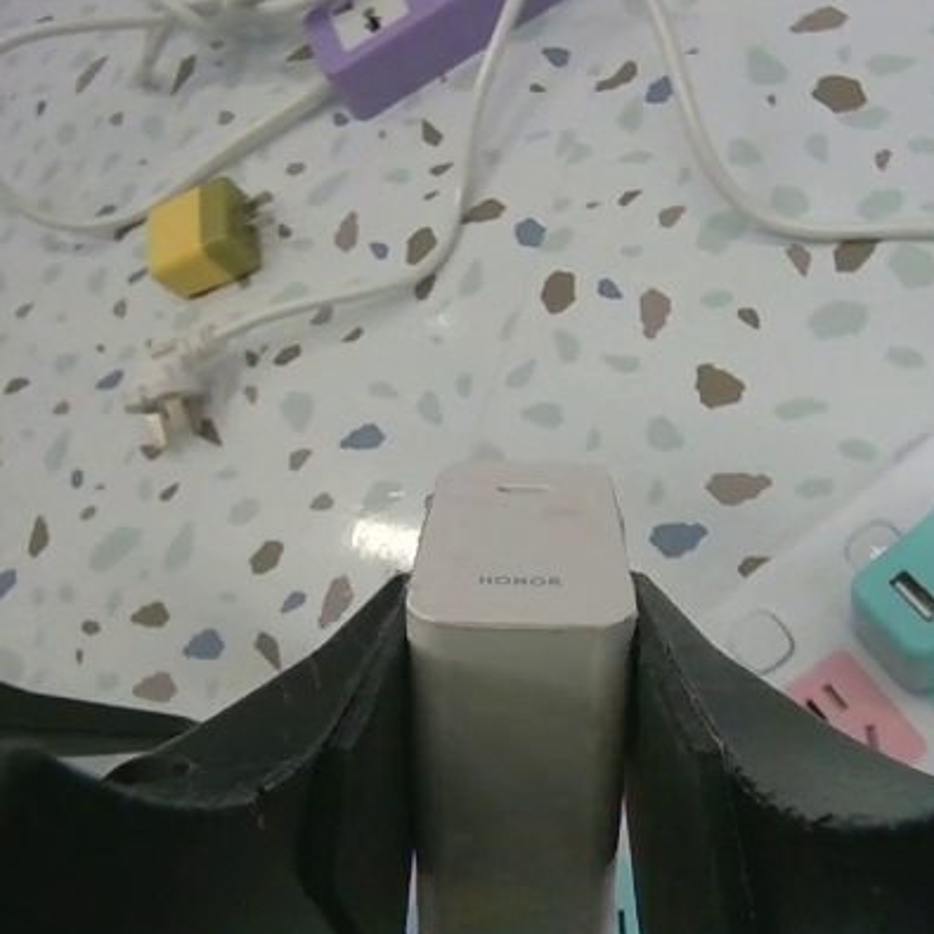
Operator: Which direction in the image, down or up, should the pale grey charger located at <516, 720> be moved toward the yellow plug located at <204, 235>?
a: up b: down
Robot: a
Operator: Would a robot that picked up the yellow plug located at <204, 235> and carried it to the pale grey charger located at <516, 720> need to move it farther from the camera or closer to the camera?
a: closer b: farther
Robot: a
Operator: left or right: which way must the yellow plug located at <204, 235> shift to be centred horizontally in the frame?
a: right b: left
Robot: a
Operator: I need the yellow plug located at <204, 235> at the pale grey charger located at <516, 720>. Do I move it left or right in the picture?
a: right b: left
Robot: a
